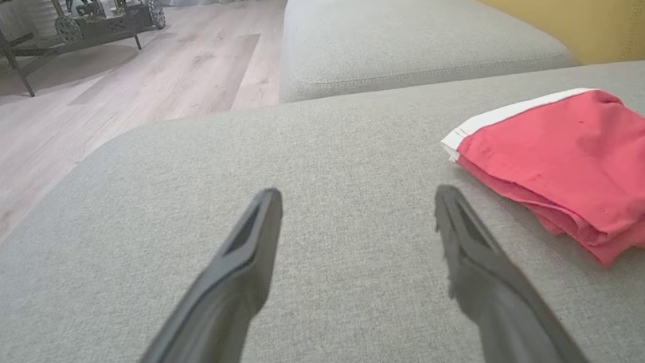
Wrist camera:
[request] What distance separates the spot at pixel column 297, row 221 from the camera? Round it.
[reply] 29 centimetres.
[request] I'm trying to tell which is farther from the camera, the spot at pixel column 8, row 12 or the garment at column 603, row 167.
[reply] The spot at pixel column 8, row 12.
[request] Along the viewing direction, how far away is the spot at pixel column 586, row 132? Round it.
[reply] 27 centimetres.
